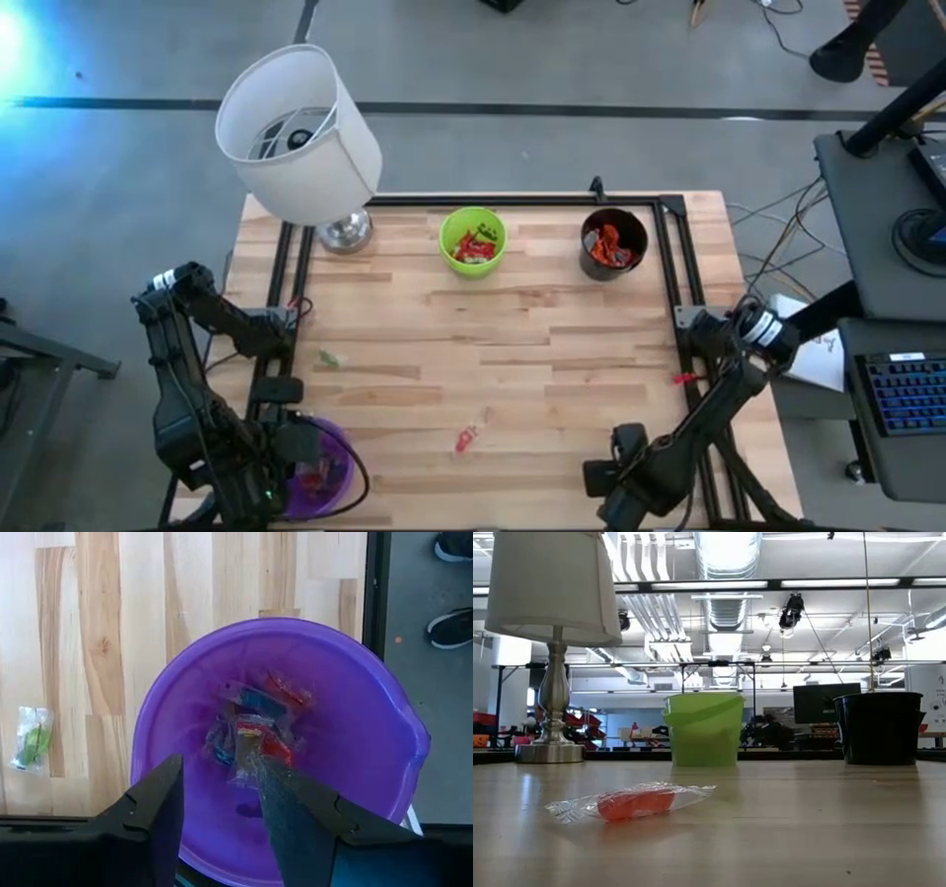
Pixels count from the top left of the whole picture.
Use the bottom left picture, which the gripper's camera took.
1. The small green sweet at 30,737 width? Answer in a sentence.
In reality, the small green sweet at 30,737 is 3.6 cm wide.
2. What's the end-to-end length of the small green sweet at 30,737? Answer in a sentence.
The estimated length of the small green sweet at 30,737 is 6.7 cm.
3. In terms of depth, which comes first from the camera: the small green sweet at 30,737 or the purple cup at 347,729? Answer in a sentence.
Of the two, the small green sweet at 30,737 and the purple cup at 347,729, the one nearest the camera is the purple cup.
